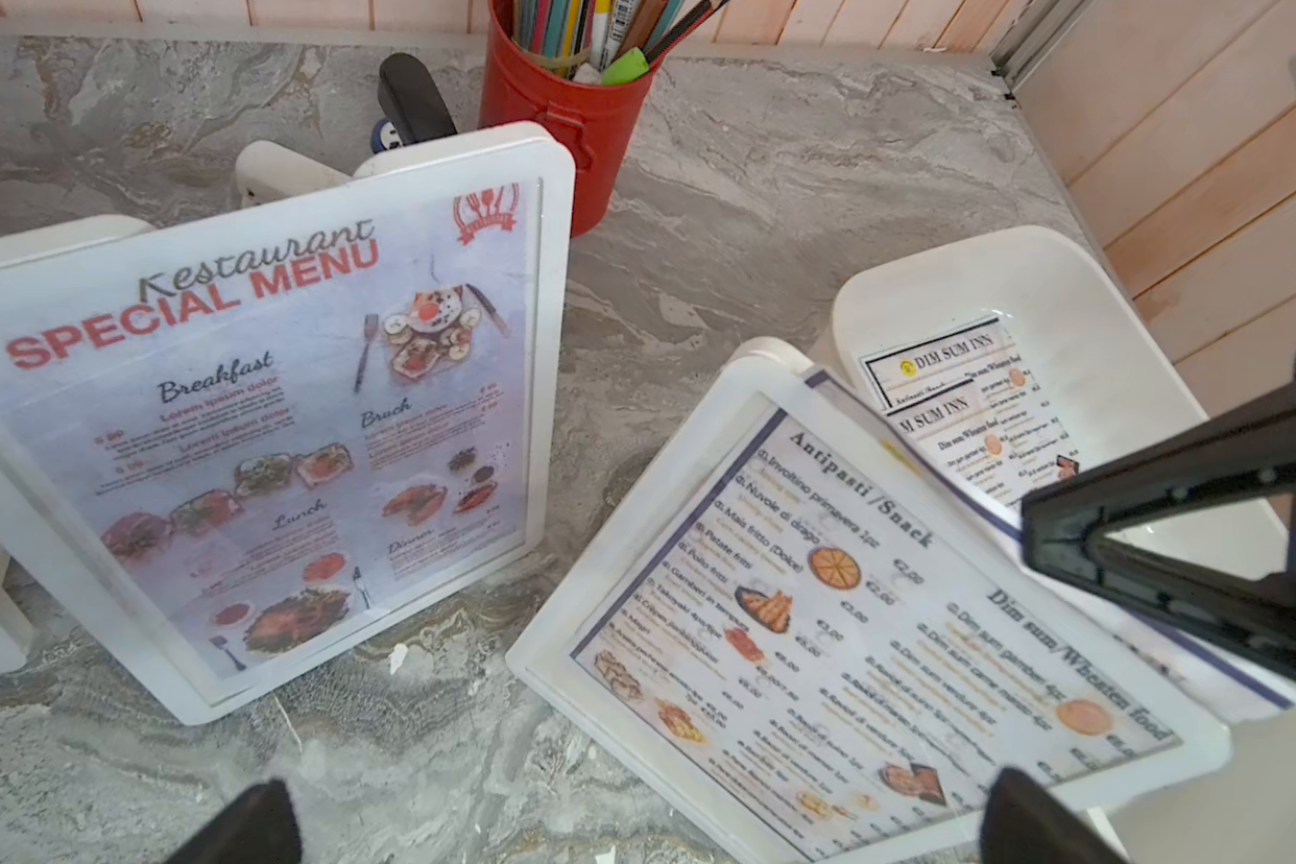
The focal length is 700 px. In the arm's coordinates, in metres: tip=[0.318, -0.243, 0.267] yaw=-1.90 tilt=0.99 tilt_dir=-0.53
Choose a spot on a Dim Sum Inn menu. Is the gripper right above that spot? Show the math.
Dim Sum Inn menu: pixel (866, 632)
Spot straight below the gripper: (473, 804)
Gap right in the picture ≈ 0.100 m
Gap up in the picture ≈ 0.042 m
Picture right, in the arm's axes = (cos(yaw), sin(yaw)) = (cos(-1.90), sin(-1.90)) = (-0.323, -0.946)
Picture up, in the arm's axes = (-sin(yaw), cos(yaw)) = (0.946, -0.323)
Move = gap right * picture right + gap up * picture up = 0.100 * (-0.323, -0.946) + 0.042 * (0.946, -0.323) = (0.007, -0.108) m
Target = tip + move = (0.318, -0.243) + (0.007, -0.108) = (0.325, -0.351) m
Length of the move = sqrt(0.007^2 + (-0.108)^2) = 0.108 m
Lined up (within 0.02 m)? 0.108 >= 0.02, so no
